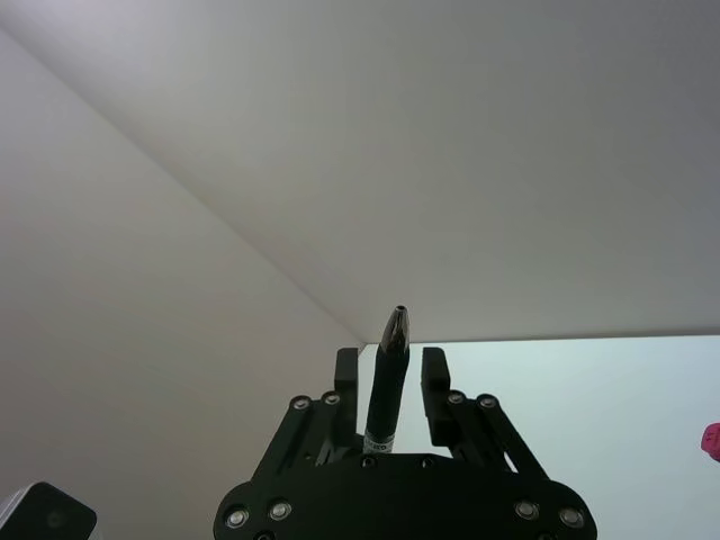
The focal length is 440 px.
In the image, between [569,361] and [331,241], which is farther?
[331,241]

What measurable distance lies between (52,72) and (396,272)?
0.745m

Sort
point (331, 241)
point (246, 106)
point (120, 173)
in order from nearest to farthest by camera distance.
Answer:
point (246, 106) < point (331, 241) < point (120, 173)

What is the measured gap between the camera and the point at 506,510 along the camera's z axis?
0.329 feet

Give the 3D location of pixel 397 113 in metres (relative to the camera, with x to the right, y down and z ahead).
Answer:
(0.031, -0.137, 0.386)

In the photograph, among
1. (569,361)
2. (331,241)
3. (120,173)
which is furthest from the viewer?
(120,173)

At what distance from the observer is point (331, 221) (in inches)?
24.65

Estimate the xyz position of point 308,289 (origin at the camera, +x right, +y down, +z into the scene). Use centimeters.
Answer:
(-11.2, 4.2, 93.3)

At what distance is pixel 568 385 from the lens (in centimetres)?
45.5

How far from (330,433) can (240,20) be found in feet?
1.324

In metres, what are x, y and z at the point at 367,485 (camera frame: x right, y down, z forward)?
(0.001, 0.053, 0.108)

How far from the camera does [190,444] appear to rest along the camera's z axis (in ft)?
2.662

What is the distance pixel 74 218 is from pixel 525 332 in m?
0.776

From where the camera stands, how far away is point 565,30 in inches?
10.08

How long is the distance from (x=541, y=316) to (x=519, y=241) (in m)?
0.125

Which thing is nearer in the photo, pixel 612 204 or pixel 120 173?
pixel 612 204

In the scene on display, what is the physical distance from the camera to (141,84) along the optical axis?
63.8cm

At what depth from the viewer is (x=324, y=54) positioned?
381 mm

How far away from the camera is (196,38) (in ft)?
1.549

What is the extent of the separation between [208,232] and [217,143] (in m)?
0.284

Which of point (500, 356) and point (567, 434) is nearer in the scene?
point (567, 434)

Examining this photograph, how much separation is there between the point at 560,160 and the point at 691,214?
0.093 metres

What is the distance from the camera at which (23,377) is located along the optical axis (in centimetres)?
71.7
